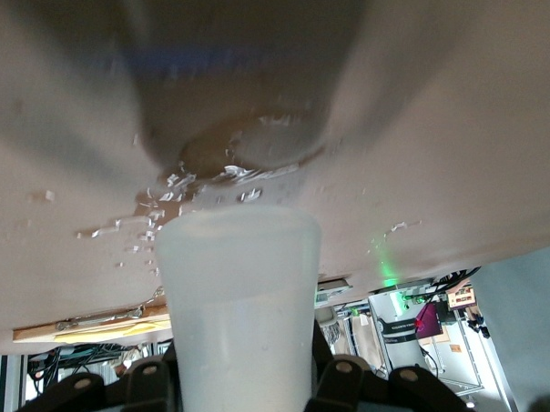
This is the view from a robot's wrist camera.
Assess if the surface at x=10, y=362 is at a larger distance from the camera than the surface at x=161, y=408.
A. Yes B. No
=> A
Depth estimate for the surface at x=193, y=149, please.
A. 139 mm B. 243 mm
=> A
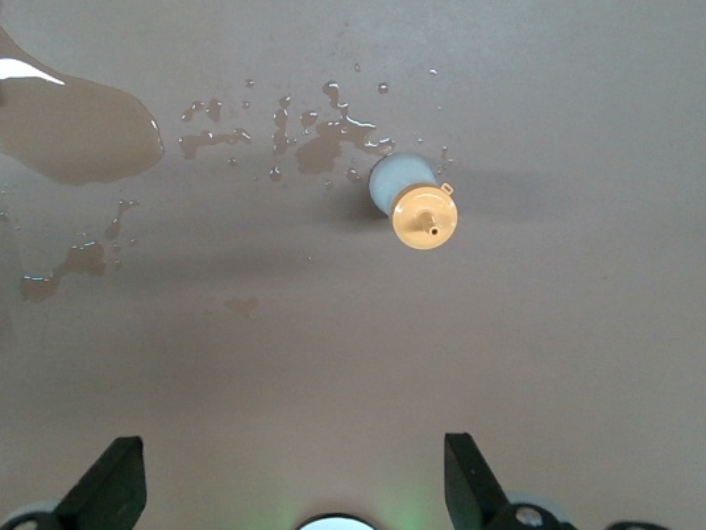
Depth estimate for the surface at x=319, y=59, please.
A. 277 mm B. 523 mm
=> B
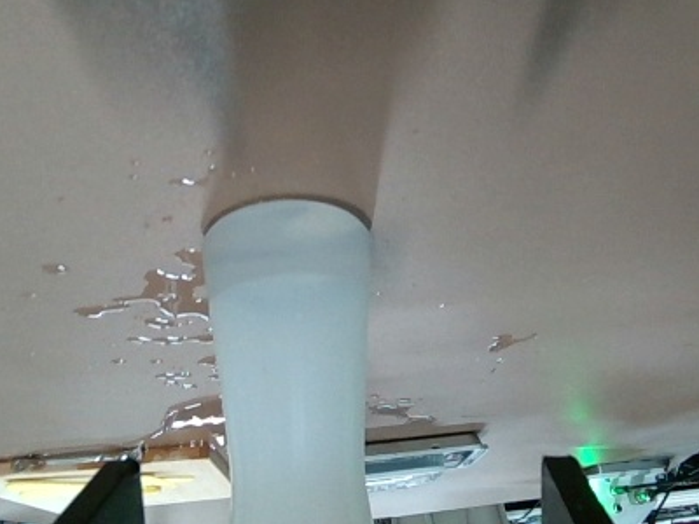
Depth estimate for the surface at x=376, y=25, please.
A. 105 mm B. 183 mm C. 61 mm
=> B
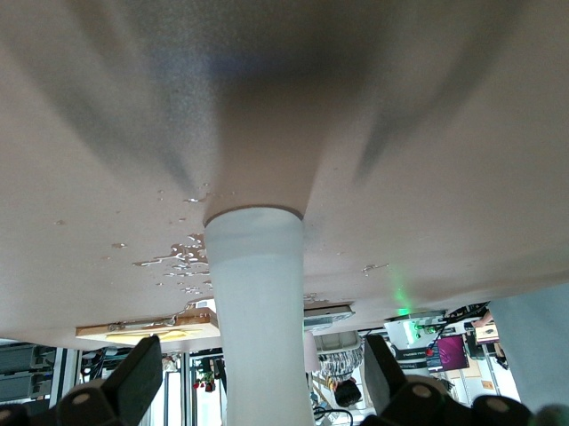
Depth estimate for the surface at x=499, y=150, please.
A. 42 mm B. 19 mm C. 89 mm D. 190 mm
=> D
